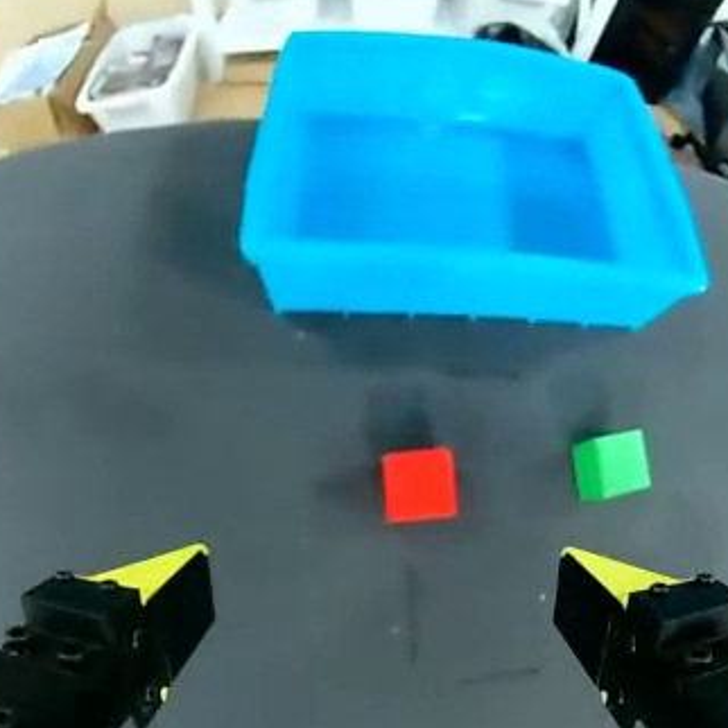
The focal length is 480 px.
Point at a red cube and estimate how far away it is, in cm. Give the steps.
Location: (421, 491)
Edges: (415, 450), (422, 522)
Span in the image = sqrt((422 - 415)^2 + (522 - 450)^2) = 72 px
Actual span ≈ 3.2 cm
Depth = focal length * actual span / span in the image = 480 * 3.2 / 72 = 21.3 cm
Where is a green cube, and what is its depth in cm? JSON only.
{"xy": [613, 464], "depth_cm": 21.5}
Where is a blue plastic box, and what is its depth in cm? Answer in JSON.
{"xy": [437, 175], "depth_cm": 28.5}
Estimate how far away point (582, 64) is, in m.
0.24
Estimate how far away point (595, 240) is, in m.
0.28
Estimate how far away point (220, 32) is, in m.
1.08
